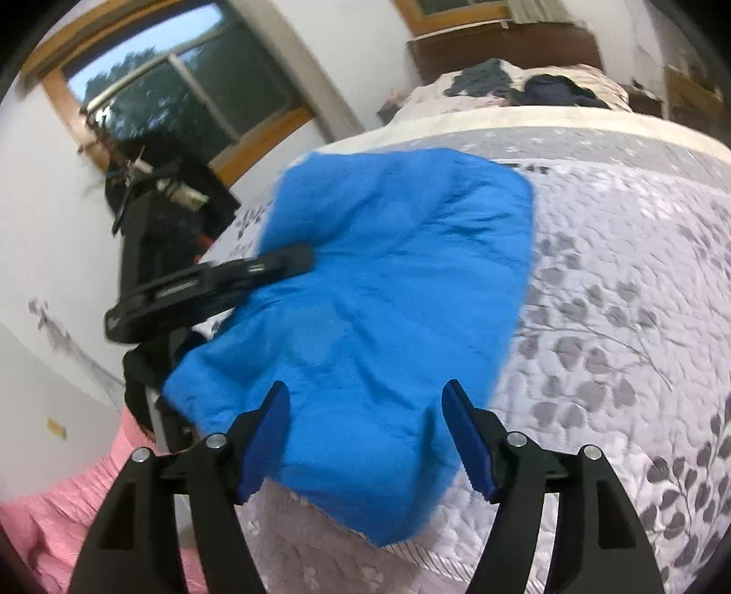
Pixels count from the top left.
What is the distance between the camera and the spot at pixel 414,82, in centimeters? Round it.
222 cm
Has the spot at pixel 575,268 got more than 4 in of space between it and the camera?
Yes
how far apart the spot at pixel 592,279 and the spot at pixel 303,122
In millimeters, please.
2300 mm
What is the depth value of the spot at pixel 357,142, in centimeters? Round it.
74 cm
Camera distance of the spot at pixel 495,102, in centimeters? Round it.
127 cm
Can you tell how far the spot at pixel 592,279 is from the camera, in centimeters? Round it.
20 cm
